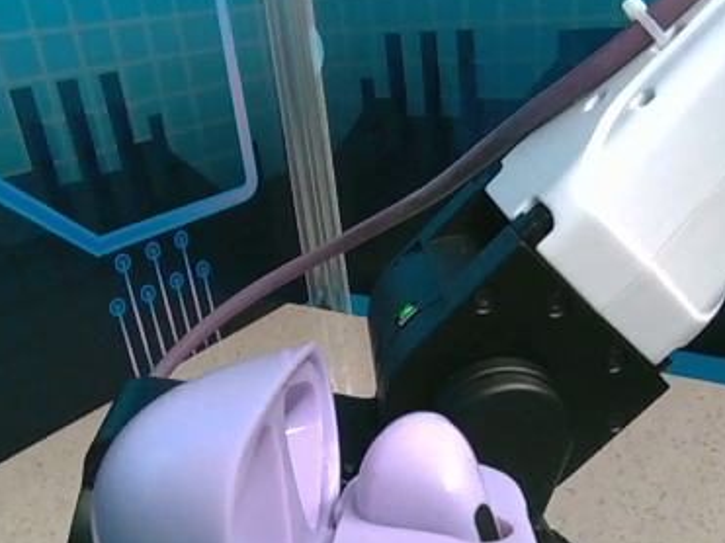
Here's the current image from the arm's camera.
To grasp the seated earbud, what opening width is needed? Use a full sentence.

The span of the seated earbud from edge to edge is 1.2cm.

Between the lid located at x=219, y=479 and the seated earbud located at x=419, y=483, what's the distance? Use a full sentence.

The actual distance between the lid located at x=219, y=479 and the seated earbud located at x=419, y=483 is close to 2.4cm.

